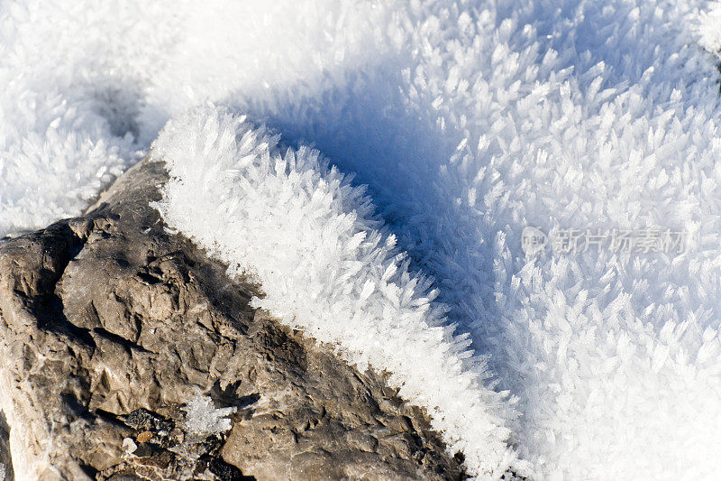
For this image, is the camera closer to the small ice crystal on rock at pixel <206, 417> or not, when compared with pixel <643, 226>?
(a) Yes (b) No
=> (a)
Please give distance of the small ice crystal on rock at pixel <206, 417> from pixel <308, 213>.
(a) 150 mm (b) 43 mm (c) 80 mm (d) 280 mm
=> (a)
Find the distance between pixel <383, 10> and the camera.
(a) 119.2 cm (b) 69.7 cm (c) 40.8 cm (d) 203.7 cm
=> (b)
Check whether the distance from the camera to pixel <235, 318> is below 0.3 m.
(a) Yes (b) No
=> (b)
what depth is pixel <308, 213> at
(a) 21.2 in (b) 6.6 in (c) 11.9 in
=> (a)
